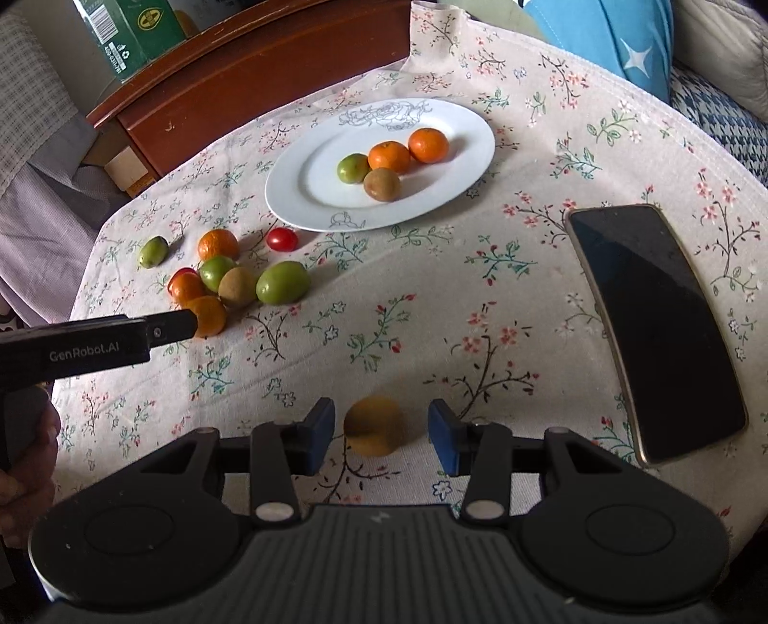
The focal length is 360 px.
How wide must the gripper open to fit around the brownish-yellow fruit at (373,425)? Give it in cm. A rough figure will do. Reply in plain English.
The real-world width of the brownish-yellow fruit at (373,425) is close to 3 cm.

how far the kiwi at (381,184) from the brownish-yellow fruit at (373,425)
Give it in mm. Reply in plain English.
In the real scene, the kiwi at (381,184) and the brownish-yellow fruit at (373,425) are separated by 165 mm, point to point.

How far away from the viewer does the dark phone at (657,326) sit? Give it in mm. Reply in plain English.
Seen from the camera, the dark phone at (657,326) lies at a depth of 148 mm.

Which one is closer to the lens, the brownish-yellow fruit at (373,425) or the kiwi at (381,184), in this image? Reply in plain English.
The brownish-yellow fruit at (373,425) and the kiwi at (381,184) differ in depth, and the closer of them is the brownish-yellow fruit.

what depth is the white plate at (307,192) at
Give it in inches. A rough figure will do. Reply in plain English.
In camera coordinates, the white plate at (307,192) has a depth of 11 in.

